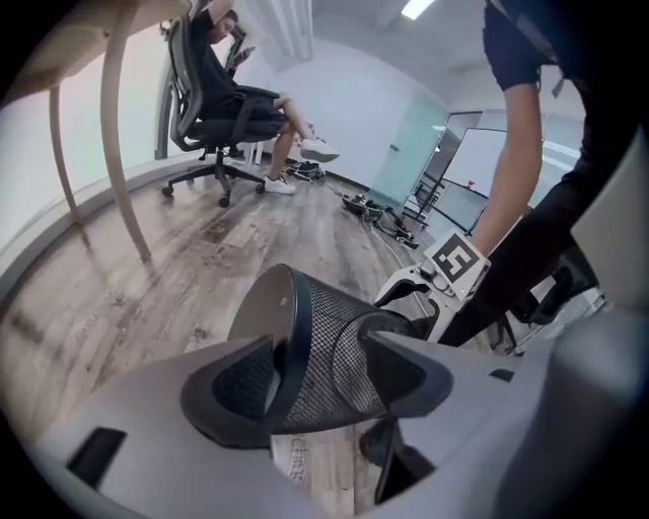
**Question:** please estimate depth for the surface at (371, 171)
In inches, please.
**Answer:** 109.1 inches

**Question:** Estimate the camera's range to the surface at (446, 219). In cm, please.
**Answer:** 188.0 centimeters

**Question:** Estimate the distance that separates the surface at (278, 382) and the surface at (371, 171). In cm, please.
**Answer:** 342.9 centimeters

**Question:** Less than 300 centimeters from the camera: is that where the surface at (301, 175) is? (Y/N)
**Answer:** Y

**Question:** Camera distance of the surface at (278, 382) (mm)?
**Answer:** 71 millimeters

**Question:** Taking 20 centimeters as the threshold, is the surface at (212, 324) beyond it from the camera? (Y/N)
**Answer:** Y

